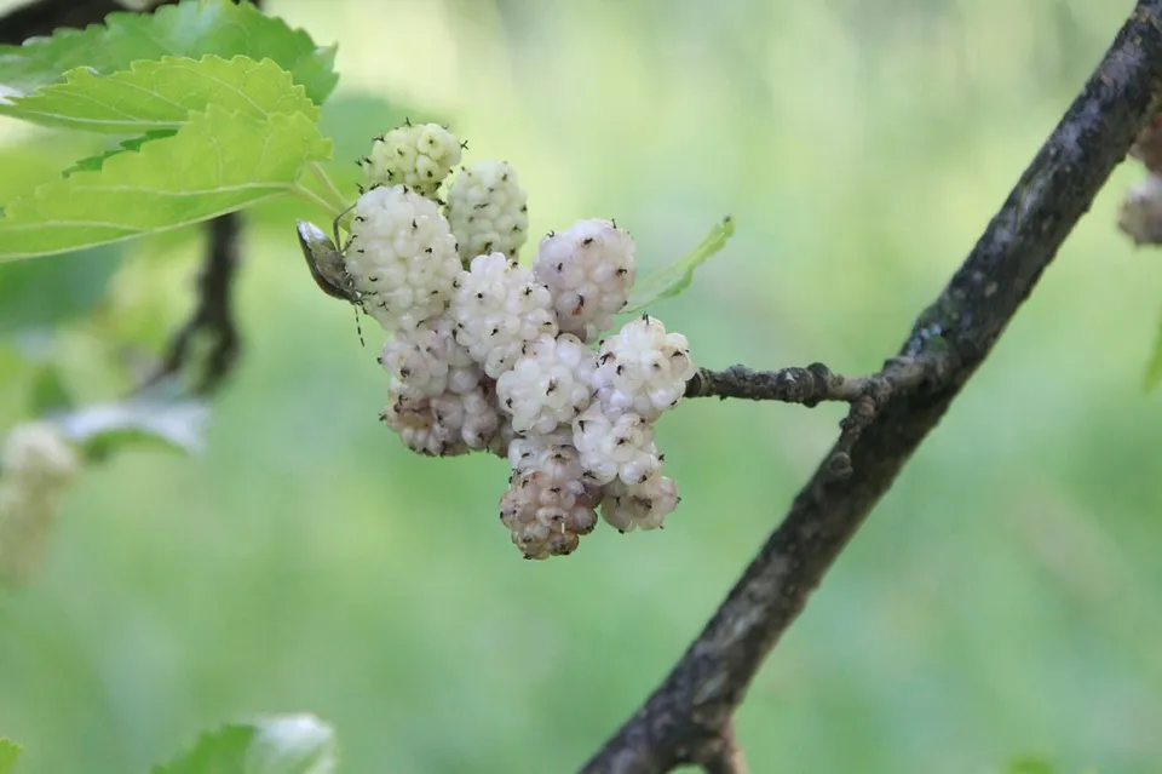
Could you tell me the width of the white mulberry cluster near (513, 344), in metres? 0.040
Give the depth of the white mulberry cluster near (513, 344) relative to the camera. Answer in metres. 0.242
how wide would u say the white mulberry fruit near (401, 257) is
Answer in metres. 0.015
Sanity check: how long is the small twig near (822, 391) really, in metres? 0.034
